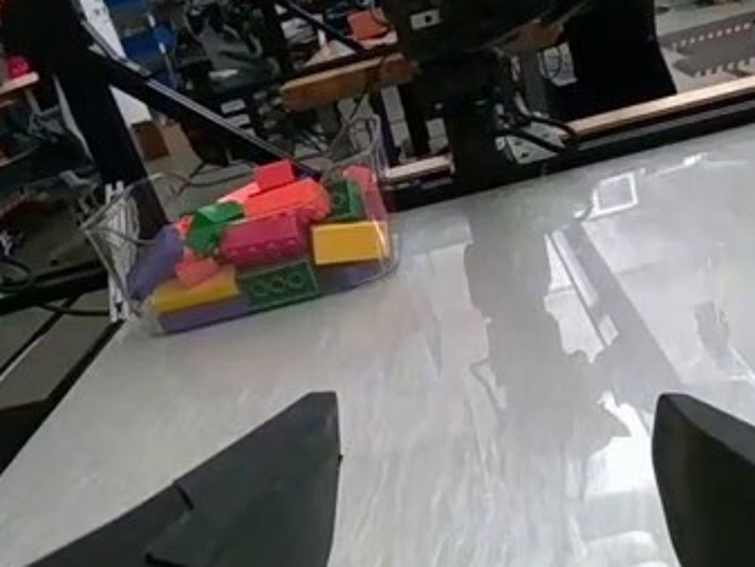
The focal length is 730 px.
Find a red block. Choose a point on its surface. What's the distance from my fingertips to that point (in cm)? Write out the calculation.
Where the fingertips would meet: at (497, 427), depth ≈ 10.9 cm
Red block: at (263, 243), depth ≈ 59.1 cm
Forward = object depth - fingertip depth = 59.1 - 10.9 = 48.2 cm
Right of the fingertips ≈ -14.3 cm
Down from the fingertips ≈ -6.8 cm
Total distance = sqrt(forward^2 + right^2 + down^2) = sqrt(48.2^2 + (-14.3)^2 + (-6.8)^2) = 50.7 cm
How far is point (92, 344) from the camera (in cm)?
67.9
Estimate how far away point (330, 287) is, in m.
0.608
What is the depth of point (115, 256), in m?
0.686
